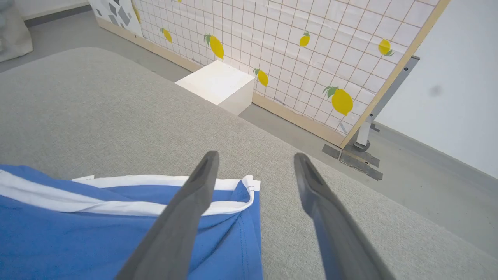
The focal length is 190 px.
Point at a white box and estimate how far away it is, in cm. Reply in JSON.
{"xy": [216, 85], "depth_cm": 78.2}
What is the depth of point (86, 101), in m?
0.335
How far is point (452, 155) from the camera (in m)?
0.755
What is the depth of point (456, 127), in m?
0.694
